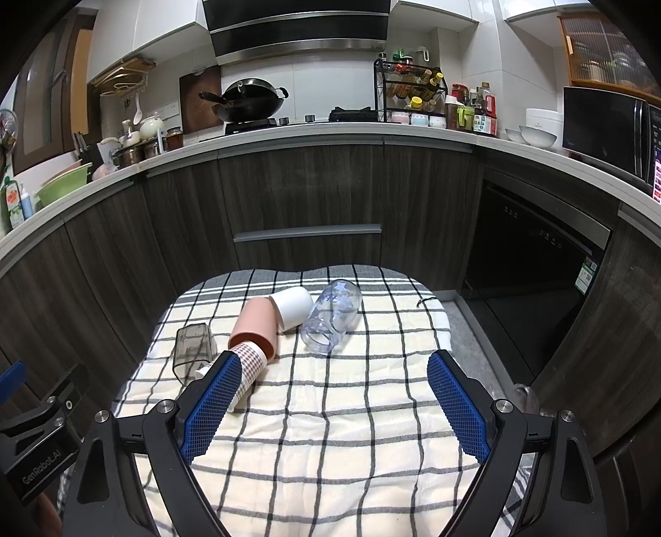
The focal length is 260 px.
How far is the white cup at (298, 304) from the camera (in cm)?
45.2
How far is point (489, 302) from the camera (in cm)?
87.2
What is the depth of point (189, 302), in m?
0.517
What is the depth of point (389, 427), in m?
0.284
